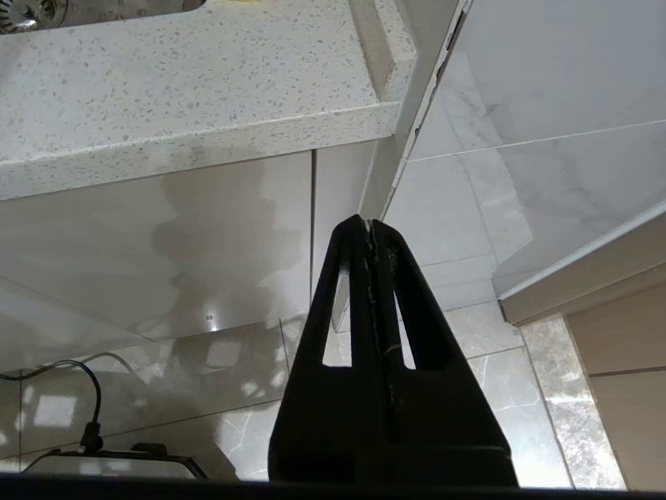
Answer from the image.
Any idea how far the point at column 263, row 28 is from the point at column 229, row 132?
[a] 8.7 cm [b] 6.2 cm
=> [a] 8.7 cm
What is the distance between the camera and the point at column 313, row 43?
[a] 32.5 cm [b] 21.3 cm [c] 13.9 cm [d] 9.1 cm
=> [a] 32.5 cm
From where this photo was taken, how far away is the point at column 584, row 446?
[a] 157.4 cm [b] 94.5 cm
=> [b] 94.5 cm
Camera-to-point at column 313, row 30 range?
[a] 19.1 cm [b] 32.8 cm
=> [b] 32.8 cm
